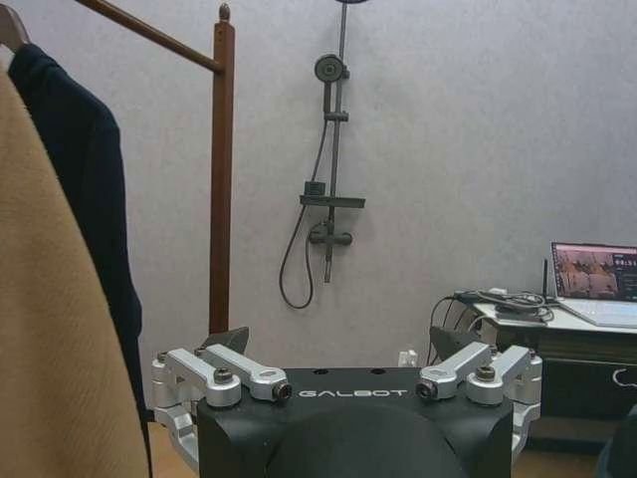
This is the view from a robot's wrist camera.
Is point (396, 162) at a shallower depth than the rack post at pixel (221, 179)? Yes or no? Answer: No.
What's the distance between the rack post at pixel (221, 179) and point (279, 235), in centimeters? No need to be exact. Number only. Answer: 82
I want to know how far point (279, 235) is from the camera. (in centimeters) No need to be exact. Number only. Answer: 176
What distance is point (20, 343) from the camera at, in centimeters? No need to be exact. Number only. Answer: 30
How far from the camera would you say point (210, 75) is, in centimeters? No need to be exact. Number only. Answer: 165
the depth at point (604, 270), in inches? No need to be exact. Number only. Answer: 60
